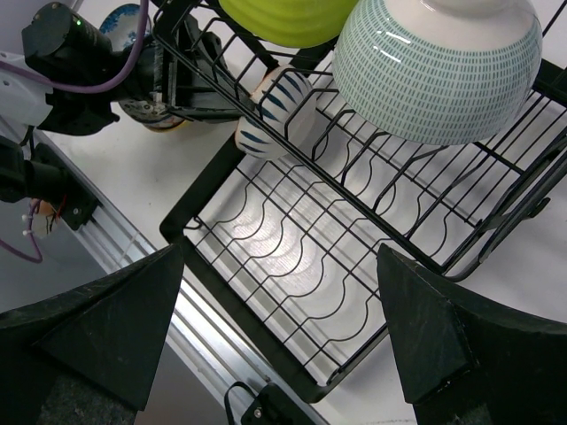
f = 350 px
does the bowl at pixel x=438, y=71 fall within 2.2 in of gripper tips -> No
